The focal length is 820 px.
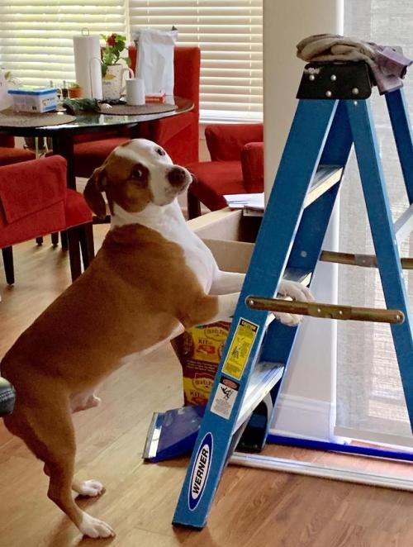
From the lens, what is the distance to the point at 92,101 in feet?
13.7

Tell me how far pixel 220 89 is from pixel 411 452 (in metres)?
3.39

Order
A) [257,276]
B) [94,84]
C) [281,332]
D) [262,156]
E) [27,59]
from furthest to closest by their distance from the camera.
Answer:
[27,59]
[94,84]
[262,156]
[281,332]
[257,276]

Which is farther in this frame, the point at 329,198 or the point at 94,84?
the point at 94,84

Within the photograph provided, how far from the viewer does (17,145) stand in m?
6.05

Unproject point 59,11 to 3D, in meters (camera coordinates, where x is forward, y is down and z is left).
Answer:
(5.70, -1.83, 1.02)

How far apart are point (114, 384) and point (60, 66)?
352cm

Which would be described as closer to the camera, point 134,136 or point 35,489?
point 35,489

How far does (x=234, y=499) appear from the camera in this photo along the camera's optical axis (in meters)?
2.18

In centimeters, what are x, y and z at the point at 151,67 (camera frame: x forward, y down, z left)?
(445, -112, 30)

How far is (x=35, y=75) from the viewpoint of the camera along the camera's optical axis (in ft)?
19.4

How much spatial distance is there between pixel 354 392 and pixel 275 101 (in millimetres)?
883

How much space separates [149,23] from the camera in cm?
540

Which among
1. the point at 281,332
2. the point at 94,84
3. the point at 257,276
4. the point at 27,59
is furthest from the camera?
the point at 27,59

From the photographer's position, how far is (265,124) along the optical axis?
7.57 feet

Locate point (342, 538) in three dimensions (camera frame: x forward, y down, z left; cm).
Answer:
(201, 65, -33)

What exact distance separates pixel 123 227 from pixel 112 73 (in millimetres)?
2633

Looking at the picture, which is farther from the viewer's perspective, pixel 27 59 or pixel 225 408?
pixel 27 59

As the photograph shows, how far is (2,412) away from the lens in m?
1.25

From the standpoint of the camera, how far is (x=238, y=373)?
6.26 feet

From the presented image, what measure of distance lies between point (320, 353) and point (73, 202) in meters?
1.67

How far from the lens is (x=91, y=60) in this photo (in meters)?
4.31

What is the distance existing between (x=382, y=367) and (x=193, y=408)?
598 mm
